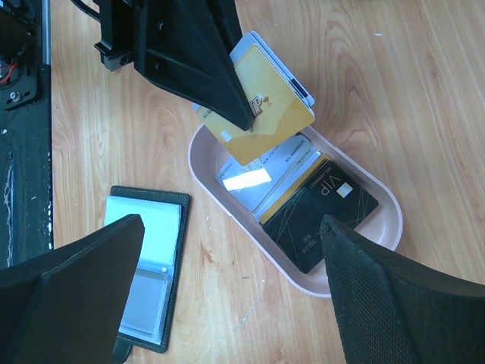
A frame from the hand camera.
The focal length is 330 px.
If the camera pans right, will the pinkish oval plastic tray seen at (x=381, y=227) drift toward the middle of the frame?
yes
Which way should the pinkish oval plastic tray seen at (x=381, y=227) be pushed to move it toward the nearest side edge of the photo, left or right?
right
